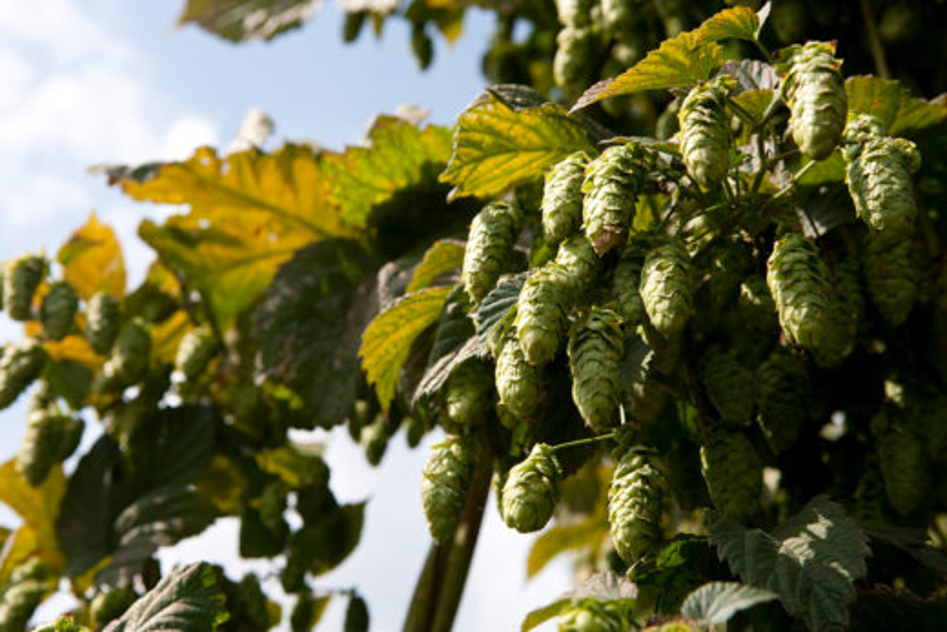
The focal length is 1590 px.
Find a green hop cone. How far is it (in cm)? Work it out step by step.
Pixel: (596, 366)
Opposite edges: (596, 430), (598, 308)
Size in the image = sqrt((598 - 596)**2 + (430 - 308)**2) = 122 px
True size ~ 3.7 cm
Distance from the camera = focal length * true size / size in the image = 1590 * 3.7 / 122 = 48.2 cm
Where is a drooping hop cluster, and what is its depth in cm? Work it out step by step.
Pixel: (882, 179)
Opposite edges: (864, 115), (898, 241)
Size in the image = sqrt((898 - 864)**2 + (241 - 115)**2) = 131 px
True size ~ 4.0 cm
Distance from the camera = focal length * true size / size in the image = 1590 * 4.0 / 131 = 48.5 cm
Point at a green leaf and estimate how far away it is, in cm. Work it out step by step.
Pixel: (661, 70)
Opposite edges: (572, 108), (720, 48)
Size in the image = sqrt((720 - 572)**2 + (108 - 48)**2) = 160 px
True size ~ 5.4 cm
Distance from the camera = focal length * true size / size in the image = 1590 * 5.4 / 160 = 53.7 cm
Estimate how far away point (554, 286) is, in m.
0.492
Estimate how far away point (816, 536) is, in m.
0.503
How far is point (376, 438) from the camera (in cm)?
79.8
